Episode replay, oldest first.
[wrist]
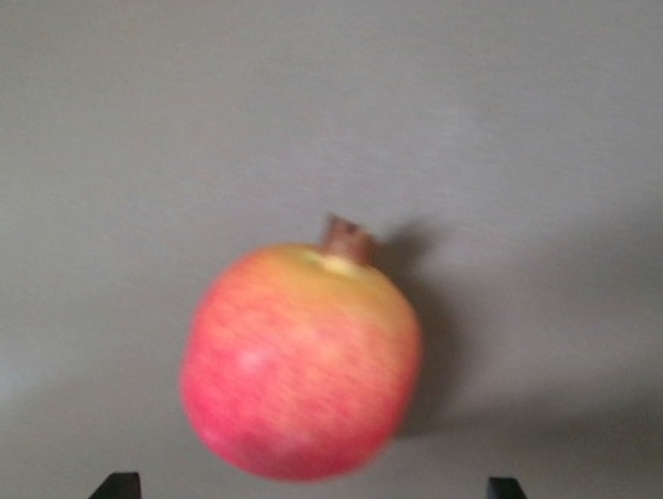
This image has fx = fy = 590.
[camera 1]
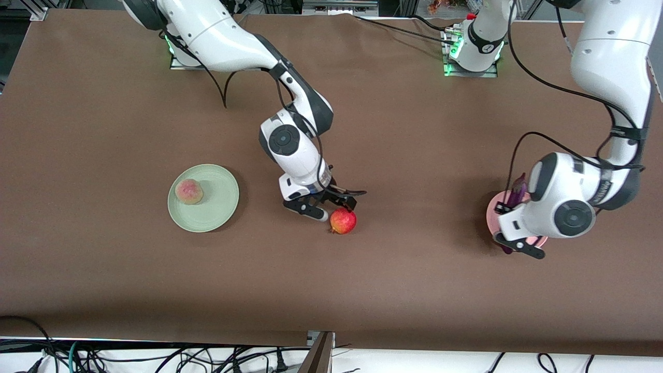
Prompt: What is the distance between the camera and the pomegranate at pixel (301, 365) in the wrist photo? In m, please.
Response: approx. 0.170 metres

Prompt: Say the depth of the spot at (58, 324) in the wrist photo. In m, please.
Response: approx. 0.299 metres

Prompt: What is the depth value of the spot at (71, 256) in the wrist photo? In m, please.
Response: approx. 0.293 metres

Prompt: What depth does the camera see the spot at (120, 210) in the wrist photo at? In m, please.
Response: approx. 0.279 metres

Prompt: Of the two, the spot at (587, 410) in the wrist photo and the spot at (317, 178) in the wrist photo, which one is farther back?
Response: the spot at (317, 178) in the wrist photo

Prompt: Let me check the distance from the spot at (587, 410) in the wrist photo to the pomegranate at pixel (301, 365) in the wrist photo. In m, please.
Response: approx. 0.107 metres

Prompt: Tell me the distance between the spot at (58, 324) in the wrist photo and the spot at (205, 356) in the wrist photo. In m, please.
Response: approx. 0.156 metres

